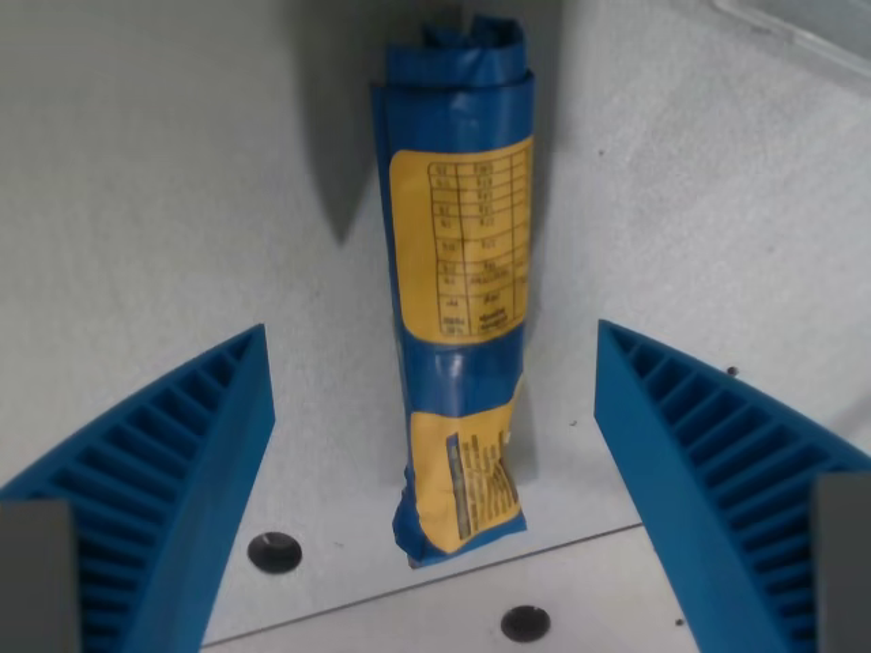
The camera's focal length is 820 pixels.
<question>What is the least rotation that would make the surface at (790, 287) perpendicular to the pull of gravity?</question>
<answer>0 degrees.</answer>
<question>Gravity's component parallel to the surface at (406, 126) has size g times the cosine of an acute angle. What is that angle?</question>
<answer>54 degrees.</answer>
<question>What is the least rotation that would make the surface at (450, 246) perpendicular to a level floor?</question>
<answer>79 degrees.</answer>
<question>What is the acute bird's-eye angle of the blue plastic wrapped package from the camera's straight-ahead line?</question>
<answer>1 degree.</answer>
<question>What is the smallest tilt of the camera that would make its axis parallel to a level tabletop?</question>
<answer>62 degrees.</answer>
